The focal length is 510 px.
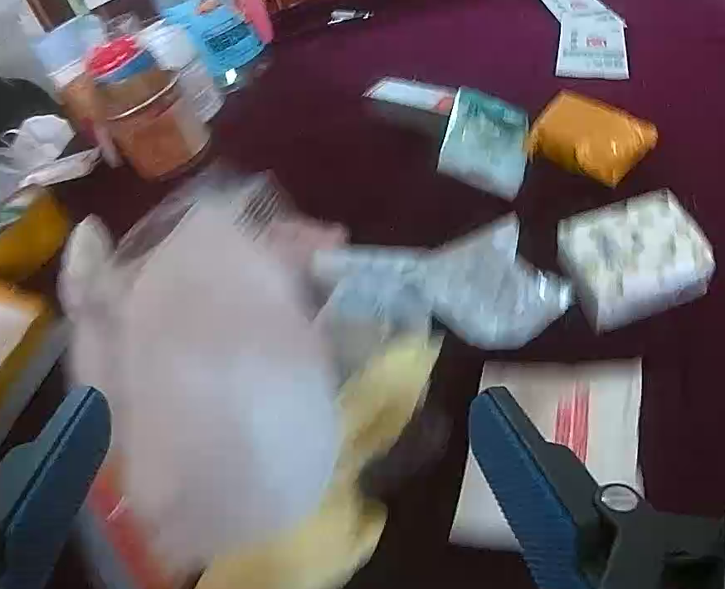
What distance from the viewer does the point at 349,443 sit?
0.208 meters

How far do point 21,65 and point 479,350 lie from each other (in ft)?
6.268

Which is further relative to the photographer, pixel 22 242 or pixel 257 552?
pixel 22 242

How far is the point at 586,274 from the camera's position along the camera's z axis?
237 millimetres

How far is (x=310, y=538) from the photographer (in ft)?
0.601

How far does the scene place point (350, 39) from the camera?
0.556 meters

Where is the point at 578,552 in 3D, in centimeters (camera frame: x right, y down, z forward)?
(3.5, 4.0, 6.8)

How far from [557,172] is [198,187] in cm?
29.9

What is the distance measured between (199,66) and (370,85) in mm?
190

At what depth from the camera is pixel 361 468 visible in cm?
20.7

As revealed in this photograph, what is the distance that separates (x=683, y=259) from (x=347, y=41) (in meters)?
0.474

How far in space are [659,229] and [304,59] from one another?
459 mm

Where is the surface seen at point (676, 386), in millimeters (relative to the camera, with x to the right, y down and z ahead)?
(149, 46, 206)

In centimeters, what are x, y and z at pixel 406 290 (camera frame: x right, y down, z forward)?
(2.4, -0.2, 27.6)

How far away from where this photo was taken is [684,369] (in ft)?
0.686

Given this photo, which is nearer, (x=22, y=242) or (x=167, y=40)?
(x=22, y=242)

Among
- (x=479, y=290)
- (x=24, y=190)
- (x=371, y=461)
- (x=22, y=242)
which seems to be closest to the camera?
(x=371, y=461)

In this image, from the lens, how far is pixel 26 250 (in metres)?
0.416

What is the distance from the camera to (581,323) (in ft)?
0.800

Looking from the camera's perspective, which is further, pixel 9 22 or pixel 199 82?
pixel 9 22

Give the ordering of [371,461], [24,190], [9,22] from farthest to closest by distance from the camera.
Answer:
[9,22] > [24,190] > [371,461]

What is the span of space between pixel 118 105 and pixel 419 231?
301 mm

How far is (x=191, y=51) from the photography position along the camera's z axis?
1.586 feet
